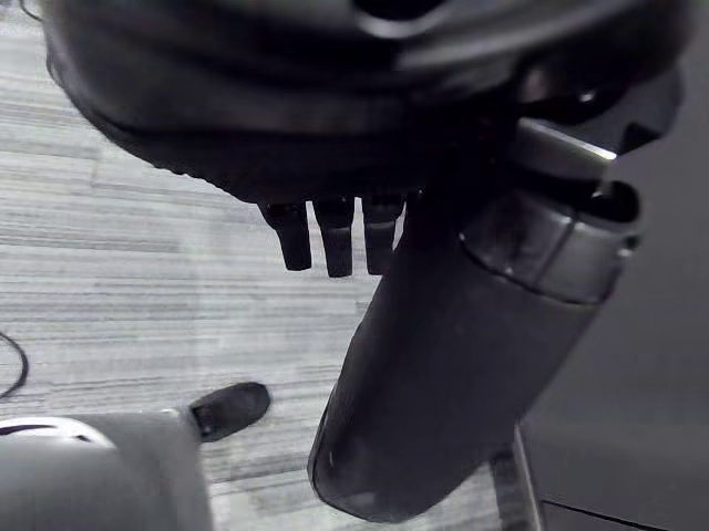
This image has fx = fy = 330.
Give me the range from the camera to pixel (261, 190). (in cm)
7.4 cm
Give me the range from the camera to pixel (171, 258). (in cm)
62.9 cm
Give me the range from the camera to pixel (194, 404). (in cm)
55.5 cm
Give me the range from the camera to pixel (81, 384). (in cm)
52.8 cm
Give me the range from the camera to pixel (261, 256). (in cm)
68.9 cm
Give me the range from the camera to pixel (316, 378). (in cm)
64.8 cm
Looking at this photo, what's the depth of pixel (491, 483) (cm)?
55.8 cm
